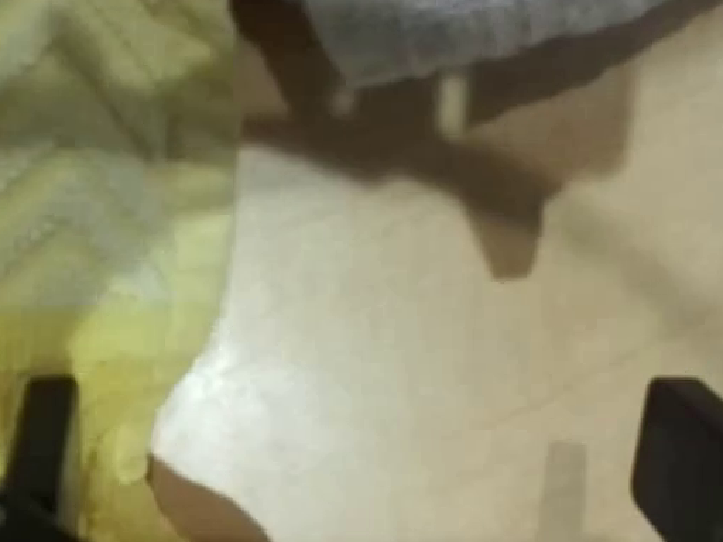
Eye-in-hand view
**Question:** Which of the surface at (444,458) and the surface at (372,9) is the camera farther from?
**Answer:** surface at (444,458)

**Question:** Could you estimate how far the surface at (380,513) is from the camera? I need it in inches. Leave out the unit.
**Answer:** 8.4

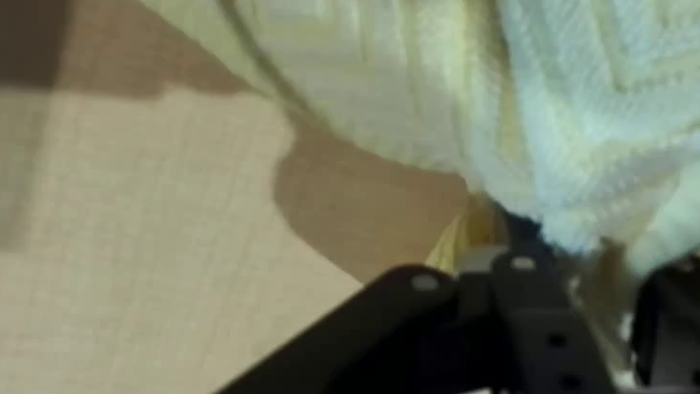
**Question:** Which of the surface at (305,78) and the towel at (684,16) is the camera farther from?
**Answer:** surface at (305,78)

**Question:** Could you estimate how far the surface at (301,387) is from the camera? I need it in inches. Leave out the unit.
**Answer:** 3.8

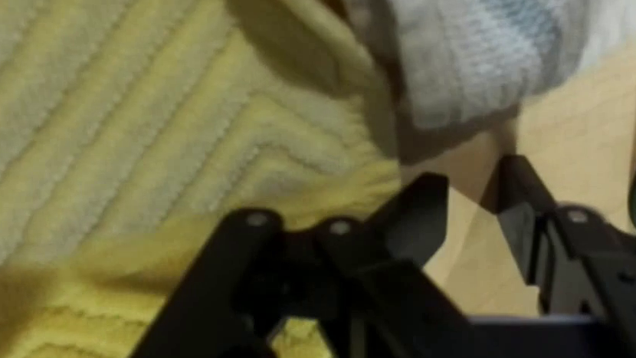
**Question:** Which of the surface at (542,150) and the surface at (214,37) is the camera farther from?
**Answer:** surface at (542,150)

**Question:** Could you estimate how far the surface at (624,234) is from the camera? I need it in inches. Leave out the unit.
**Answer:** 5.1

